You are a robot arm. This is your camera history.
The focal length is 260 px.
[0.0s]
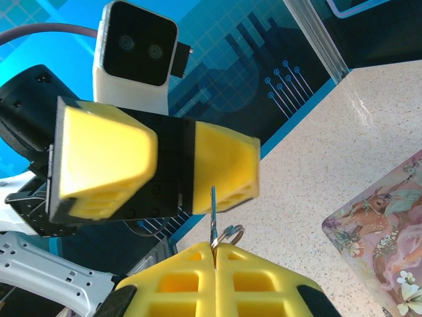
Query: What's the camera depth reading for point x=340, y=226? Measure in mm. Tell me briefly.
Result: In camera coordinates, point x=340, y=226 has a depth of 297 mm.
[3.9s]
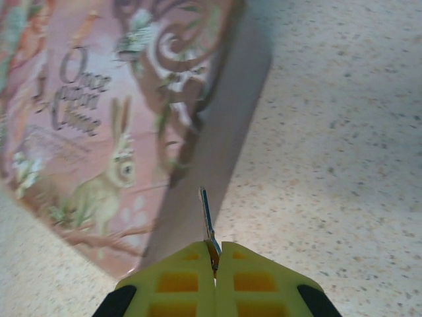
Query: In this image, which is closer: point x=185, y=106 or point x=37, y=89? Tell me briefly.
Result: Between point x=185, y=106 and point x=37, y=89, the one that comes first in depth is point x=185, y=106.
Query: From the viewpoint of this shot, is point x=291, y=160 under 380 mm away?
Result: Yes.
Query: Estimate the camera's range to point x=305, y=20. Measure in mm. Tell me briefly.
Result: The estimated depth of point x=305, y=20 from the camera is 198 mm.
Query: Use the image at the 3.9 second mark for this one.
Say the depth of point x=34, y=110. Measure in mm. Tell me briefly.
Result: Relative to the camera, point x=34, y=110 sits at a depth of 195 mm.
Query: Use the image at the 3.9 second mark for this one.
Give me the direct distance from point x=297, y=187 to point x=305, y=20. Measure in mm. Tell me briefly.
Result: The distance from point x=297, y=187 to point x=305, y=20 is 129 mm.
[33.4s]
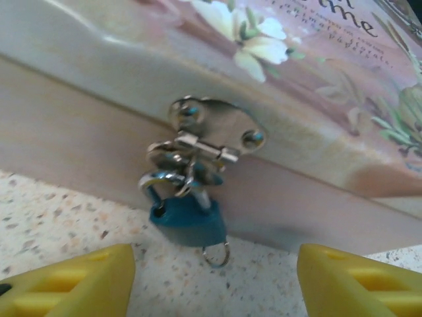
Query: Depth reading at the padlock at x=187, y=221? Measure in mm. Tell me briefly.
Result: Along the camera's viewing axis, the padlock at x=187, y=221 is 89 mm out.
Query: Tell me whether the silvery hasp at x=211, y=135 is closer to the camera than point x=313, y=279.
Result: Yes.
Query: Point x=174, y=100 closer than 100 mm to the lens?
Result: Yes.
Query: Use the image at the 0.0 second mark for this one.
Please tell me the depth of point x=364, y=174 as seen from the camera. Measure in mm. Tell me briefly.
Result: Along the camera's viewing axis, point x=364, y=174 is 441 mm out.
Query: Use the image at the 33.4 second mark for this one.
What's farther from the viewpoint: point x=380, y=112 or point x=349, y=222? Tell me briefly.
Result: Measured from the camera, the farther of point x=380, y=112 and point x=349, y=222 is point x=349, y=222.
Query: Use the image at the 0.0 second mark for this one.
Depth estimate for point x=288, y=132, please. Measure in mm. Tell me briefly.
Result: Looking through the camera, point x=288, y=132 is about 739 mm away.
